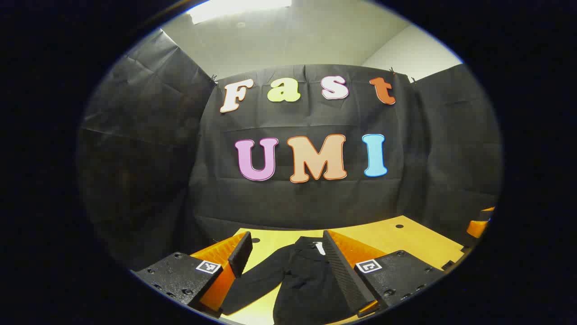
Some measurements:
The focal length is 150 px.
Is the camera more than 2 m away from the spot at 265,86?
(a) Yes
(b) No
(b)
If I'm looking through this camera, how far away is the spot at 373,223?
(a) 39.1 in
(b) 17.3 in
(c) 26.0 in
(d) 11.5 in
(c)
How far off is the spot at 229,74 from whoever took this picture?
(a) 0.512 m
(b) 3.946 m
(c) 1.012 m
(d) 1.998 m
(c)
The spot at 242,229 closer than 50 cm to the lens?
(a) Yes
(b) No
(b)
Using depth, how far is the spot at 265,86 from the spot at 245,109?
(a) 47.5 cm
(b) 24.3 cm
(b)
